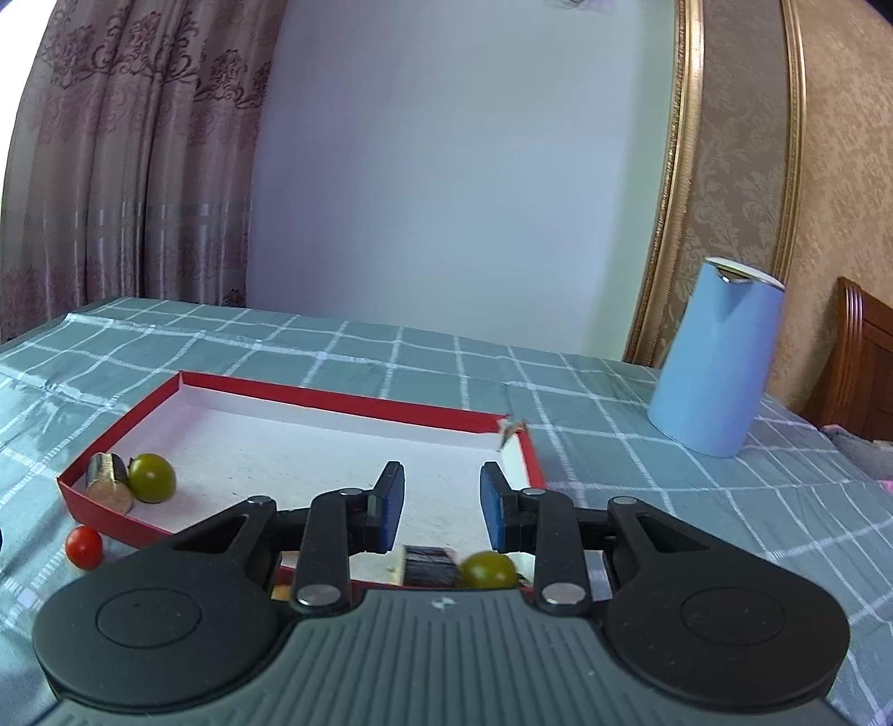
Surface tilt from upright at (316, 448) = 88 deg
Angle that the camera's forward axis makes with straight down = 70 deg
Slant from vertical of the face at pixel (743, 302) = 2 deg
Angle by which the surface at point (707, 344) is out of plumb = 2 deg
